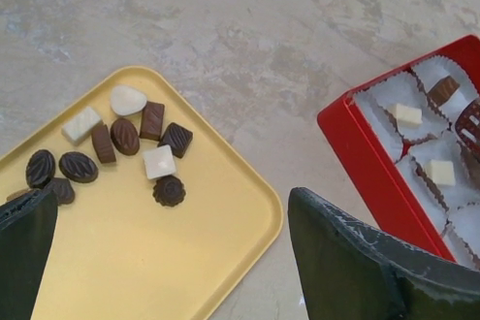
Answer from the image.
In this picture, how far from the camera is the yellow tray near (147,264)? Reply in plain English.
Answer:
The camera depth at the yellow tray near (147,264) is 0.362 m.
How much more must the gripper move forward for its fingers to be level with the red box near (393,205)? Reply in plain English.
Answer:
The forward distance from the fingertips along the gripper's pointing direction to the red box near (393,205) is 0.129 m.
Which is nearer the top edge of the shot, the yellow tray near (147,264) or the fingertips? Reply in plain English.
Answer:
The fingertips are nearer the top of the shot than the yellow tray near (147,264).
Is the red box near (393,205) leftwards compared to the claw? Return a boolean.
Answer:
false
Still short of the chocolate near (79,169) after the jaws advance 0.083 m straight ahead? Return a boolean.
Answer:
true
